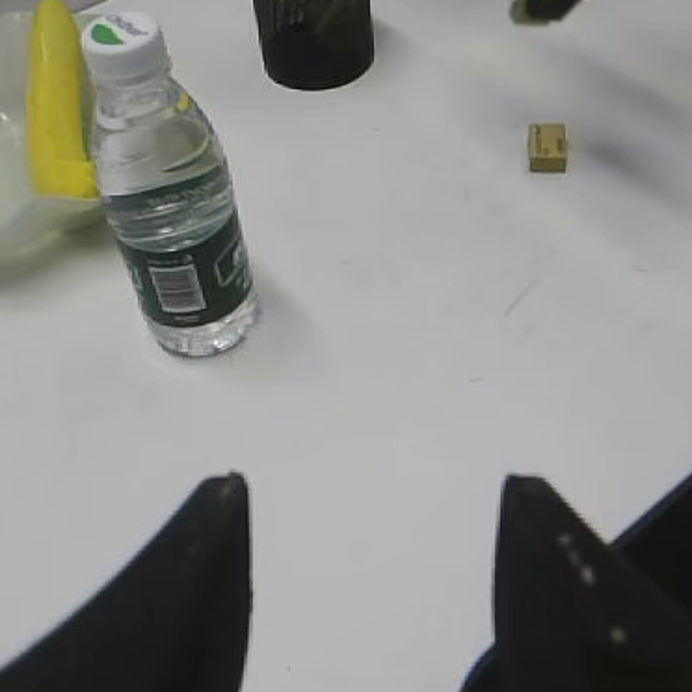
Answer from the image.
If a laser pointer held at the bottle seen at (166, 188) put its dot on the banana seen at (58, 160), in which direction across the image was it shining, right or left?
left
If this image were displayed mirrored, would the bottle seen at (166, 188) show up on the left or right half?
right
